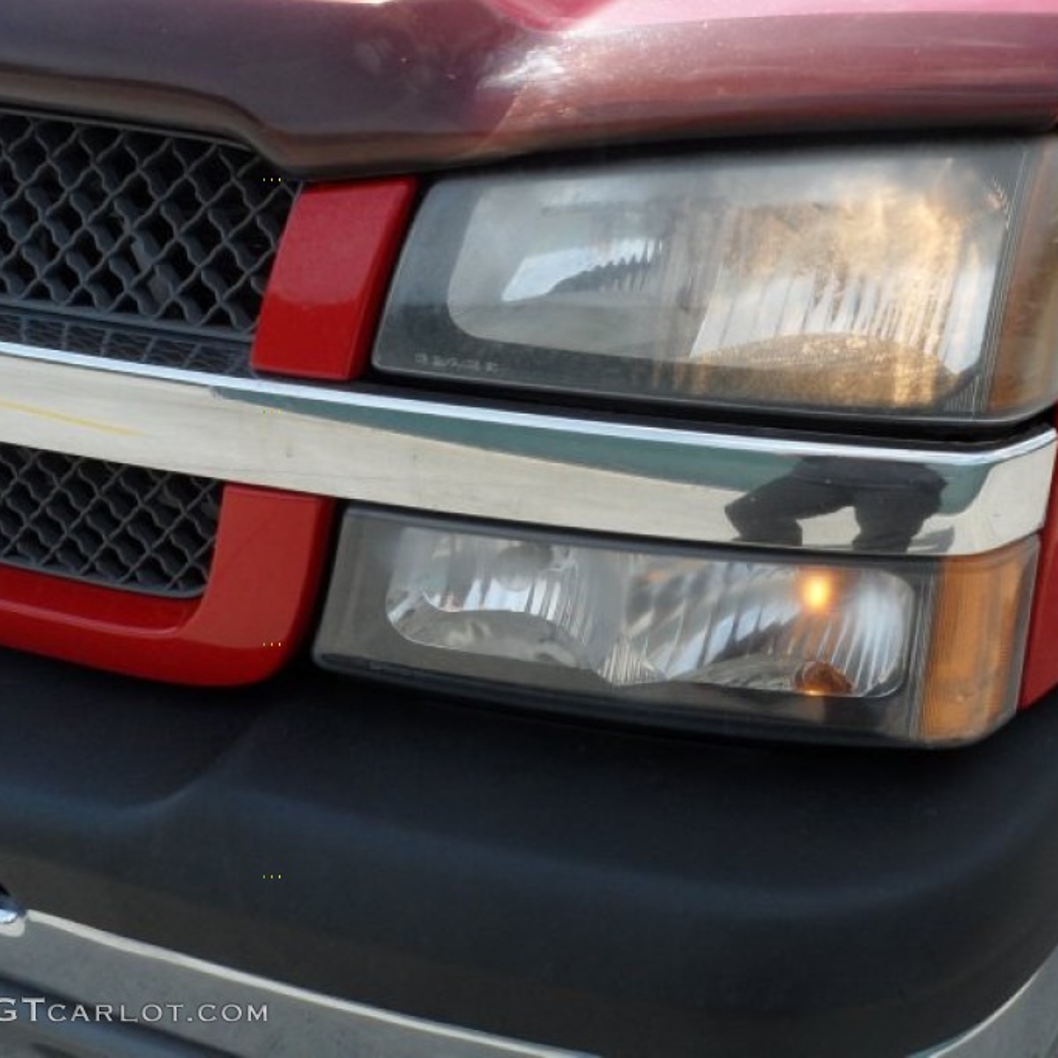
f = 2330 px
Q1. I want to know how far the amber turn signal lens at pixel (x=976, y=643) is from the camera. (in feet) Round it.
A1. around 5 feet

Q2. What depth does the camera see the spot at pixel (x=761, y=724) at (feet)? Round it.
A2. around 5 feet

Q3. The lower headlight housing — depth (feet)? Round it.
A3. around 5 feet

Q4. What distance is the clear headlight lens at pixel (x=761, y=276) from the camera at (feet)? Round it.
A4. around 5 feet

